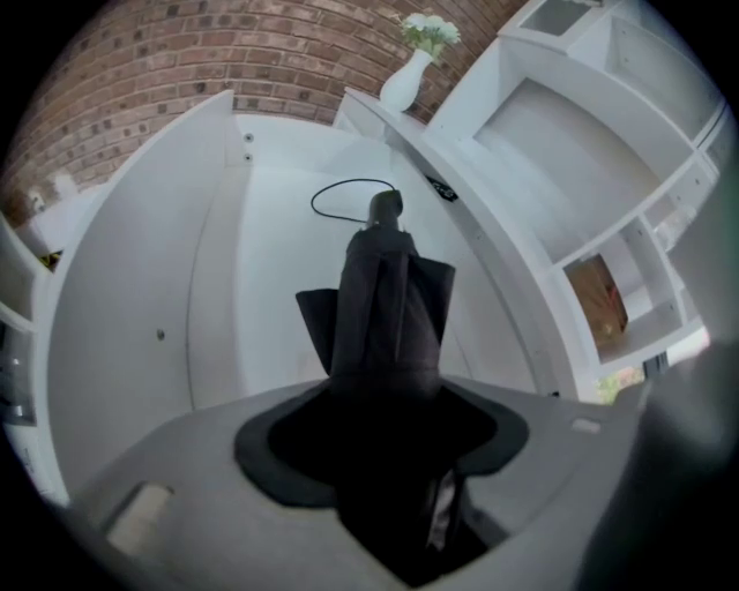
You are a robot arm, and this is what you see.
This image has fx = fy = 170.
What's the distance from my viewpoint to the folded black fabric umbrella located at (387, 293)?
That's 8.8 cm.

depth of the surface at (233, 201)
It's about 16.3 cm away.

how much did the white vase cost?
i can't tell what the vase cost from a photo.

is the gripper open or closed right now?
it looks closed around the black thing it's holding.

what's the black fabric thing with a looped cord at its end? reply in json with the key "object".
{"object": "folded umbrella"}

